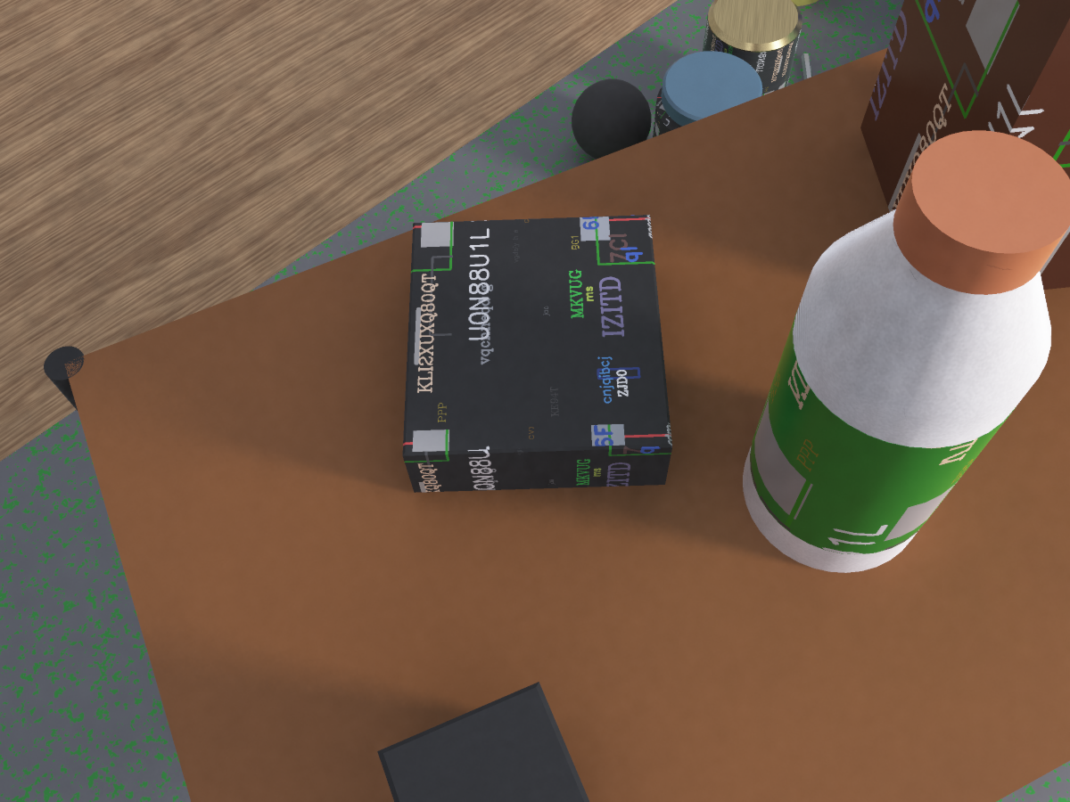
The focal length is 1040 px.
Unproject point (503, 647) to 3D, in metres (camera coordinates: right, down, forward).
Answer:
(-0.009, 0.070, 0.294)

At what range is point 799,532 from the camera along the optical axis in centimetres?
28.8

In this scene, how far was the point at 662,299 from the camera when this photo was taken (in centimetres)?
35.0

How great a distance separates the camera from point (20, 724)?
670mm

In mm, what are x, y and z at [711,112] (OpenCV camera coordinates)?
(126, -206, 740)

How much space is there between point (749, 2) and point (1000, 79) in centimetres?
59.2

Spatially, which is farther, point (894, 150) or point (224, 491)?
point (894, 150)

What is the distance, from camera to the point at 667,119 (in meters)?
0.76

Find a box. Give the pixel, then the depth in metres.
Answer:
(535,355), 0.309 metres

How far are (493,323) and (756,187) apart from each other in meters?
0.12

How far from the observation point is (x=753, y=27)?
0.81m

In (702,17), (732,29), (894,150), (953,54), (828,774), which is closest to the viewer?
(828,774)

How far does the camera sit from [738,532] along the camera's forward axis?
30.8 centimetres

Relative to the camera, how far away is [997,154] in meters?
0.20

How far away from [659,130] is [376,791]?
0.60 m

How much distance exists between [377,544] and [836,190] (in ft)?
0.67

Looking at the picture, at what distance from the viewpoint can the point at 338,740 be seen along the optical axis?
0.926 ft

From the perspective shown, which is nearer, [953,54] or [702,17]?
[953,54]
